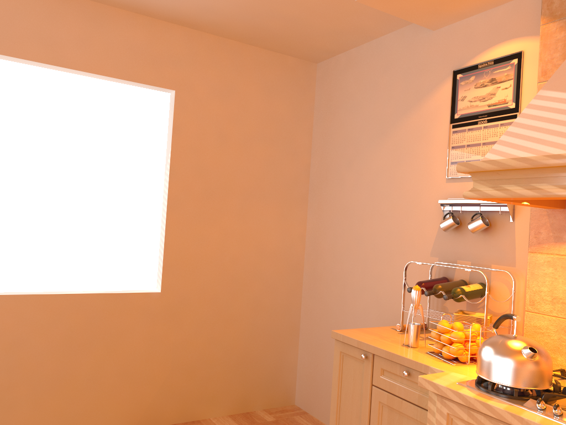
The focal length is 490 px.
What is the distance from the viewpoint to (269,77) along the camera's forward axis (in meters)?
3.69

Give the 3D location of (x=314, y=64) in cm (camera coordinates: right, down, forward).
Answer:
(25, -118, 390)

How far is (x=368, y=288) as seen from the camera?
3216mm

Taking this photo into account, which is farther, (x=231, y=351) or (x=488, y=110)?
(x=231, y=351)

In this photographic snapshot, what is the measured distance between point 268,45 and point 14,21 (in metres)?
1.63

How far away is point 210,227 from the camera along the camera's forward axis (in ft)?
11.3

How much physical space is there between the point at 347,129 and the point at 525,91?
136cm

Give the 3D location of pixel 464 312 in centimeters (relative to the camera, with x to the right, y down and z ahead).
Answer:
(89, 49, 241)

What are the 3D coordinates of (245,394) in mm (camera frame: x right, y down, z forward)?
(-276, 1341, 3621)

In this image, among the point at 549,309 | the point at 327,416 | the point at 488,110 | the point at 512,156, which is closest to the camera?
the point at 512,156

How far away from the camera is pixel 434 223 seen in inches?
110

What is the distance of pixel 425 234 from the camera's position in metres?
2.84

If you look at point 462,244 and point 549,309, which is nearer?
point 549,309

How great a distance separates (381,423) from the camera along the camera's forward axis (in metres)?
2.22

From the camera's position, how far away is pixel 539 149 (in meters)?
1.63

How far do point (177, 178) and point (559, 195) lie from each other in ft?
7.88

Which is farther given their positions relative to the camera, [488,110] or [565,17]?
[488,110]

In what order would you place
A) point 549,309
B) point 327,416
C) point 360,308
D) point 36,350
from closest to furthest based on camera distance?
point 549,309 → point 36,350 → point 360,308 → point 327,416

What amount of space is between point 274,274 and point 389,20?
76.5 inches

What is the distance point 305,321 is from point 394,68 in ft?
6.43

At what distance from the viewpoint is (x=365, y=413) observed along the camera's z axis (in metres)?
2.30

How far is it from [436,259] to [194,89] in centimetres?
195

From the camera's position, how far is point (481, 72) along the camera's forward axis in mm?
2585
